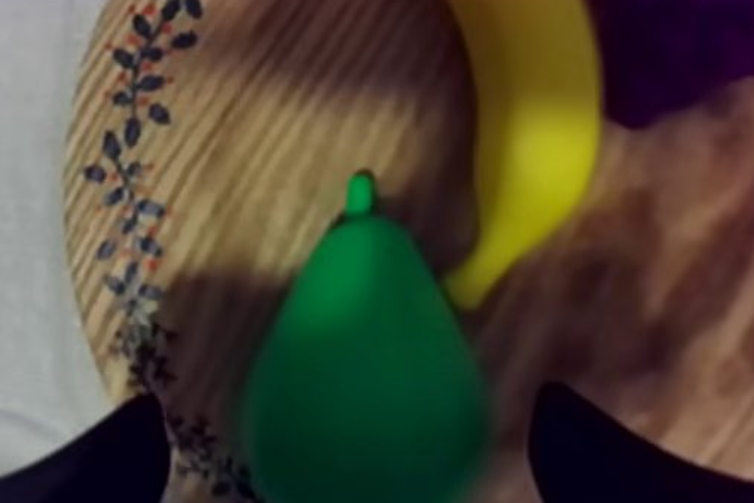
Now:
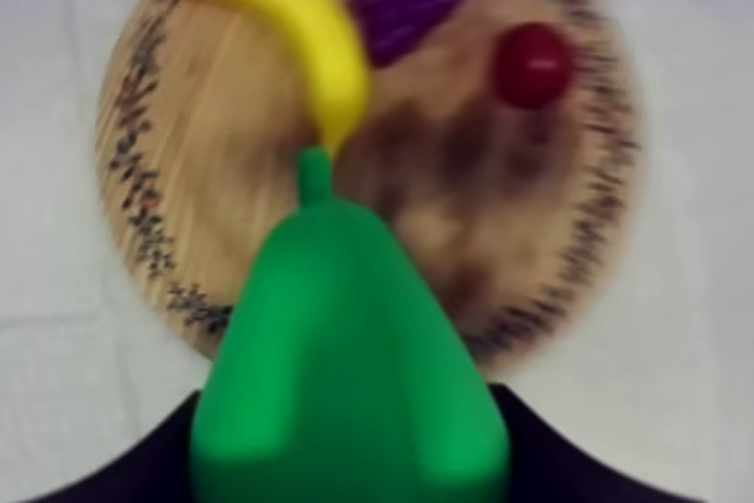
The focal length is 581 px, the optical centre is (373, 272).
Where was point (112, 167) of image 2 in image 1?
[88, 179]
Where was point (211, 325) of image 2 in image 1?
[219, 481]
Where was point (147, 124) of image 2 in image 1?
[164, 112]
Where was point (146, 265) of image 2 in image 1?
[125, 365]
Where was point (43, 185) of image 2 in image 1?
out of view
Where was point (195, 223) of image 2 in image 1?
[218, 319]
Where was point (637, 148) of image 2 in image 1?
out of view
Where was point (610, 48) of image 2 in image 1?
out of view
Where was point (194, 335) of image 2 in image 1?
[188, 488]
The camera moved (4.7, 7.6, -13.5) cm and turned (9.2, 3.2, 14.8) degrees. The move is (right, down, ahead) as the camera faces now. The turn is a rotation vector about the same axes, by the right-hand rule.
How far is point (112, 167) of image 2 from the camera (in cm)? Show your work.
Same point in image 1: (88, 179)
Lens distortion: too large to triangulate
Estimated depth ≈ 28.1 cm
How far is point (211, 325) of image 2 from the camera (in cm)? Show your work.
Same point in image 1: (219, 481)
Lens distortion: too large to triangulate
Estimated depth ≈ 28.8 cm
